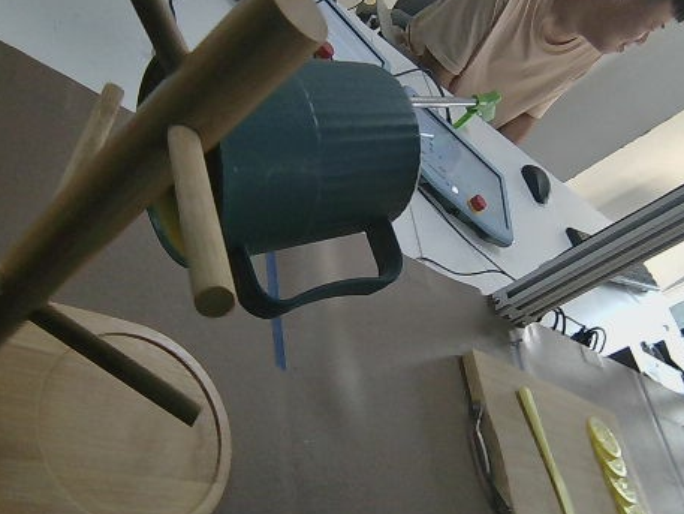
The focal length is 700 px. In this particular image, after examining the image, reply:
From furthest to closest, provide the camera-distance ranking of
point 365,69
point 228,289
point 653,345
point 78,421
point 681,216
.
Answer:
point 653,345, point 681,216, point 78,421, point 365,69, point 228,289

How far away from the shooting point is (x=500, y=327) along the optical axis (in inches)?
34.25

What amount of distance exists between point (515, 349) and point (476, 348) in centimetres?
9.7

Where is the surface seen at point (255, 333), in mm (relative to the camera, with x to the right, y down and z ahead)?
(-68, 60, 550)

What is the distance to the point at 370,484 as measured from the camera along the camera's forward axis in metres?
0.555

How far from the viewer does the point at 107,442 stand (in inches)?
16.06

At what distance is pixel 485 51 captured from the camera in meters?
1.673

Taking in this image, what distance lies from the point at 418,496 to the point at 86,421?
0.986 ft

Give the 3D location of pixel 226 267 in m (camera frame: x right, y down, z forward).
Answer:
(-0.027, 0.002, 0.165)

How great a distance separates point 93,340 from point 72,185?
0.074 meters

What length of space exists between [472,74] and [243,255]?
1573 mm

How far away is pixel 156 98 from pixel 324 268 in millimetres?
446

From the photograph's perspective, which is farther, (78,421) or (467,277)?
(467,277)

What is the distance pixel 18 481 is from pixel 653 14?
1518 millimetres

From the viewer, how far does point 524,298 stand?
33.78 inches

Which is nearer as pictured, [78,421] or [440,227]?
[78,421]

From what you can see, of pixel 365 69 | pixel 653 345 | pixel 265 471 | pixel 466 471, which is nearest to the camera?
pixel 365 69

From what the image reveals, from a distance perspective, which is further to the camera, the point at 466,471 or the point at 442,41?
the point at 442,41

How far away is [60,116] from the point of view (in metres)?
0.519

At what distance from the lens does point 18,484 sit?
36.1cm

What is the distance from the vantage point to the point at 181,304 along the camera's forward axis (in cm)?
51.0

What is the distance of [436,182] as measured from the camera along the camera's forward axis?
1.156 meters

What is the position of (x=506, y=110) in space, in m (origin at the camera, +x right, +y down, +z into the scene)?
(0.443, -0.395, 1.851)
